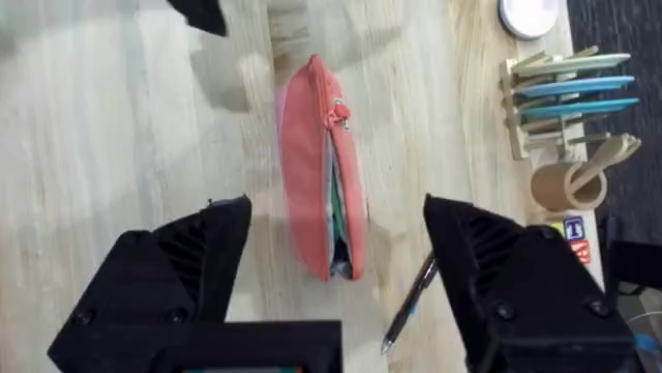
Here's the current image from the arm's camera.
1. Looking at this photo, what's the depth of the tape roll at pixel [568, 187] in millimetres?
442 millimetres
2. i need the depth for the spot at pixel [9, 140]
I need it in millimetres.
383 millimetres
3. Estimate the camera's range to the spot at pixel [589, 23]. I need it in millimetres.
1544 millimetres
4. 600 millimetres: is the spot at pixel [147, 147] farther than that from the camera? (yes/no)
No
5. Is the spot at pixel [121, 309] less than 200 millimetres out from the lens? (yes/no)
Yes
